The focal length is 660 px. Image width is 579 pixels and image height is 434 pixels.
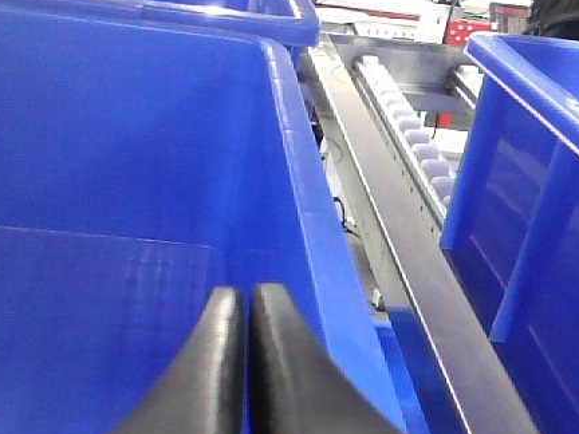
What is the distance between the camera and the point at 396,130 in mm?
750

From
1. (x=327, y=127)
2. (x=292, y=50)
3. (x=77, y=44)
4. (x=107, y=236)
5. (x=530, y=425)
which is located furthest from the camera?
(x=327, y=127)

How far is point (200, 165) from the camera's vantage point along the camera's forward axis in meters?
0.442

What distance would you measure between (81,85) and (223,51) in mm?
93

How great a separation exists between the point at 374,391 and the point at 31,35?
1.053 feet

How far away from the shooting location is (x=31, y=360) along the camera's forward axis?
36.2 cm

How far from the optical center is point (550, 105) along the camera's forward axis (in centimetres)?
36.0

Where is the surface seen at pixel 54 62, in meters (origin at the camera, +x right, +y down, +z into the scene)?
(-0.146, -0.096, 0.398)

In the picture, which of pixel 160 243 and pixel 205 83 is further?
pixel 160 243

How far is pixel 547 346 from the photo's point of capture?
391 millimetres

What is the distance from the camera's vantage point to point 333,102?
0.709 m

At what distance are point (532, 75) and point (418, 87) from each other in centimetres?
62.1

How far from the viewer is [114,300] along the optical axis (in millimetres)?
413

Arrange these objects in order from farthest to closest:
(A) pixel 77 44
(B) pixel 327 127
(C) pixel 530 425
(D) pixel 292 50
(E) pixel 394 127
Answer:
1. (E) pixel 394 127
2. (B) pixel 327 127
3. (D) pixel 292 50
4. (A) pixel 77 44
5. (C) pixel 530 425

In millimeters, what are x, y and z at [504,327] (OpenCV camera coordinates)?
(132, 68, 428)

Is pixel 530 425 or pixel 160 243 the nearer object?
pixel 530 425

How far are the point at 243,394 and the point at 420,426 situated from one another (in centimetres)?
30.6

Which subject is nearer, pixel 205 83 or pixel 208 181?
pixel 205 83

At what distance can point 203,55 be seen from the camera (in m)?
0.403

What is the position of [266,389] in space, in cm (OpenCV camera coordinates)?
(-0.3, 2.3, 9.0)

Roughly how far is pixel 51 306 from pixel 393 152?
1.494ft

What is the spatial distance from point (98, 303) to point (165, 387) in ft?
1.119

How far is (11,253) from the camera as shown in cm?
43.5
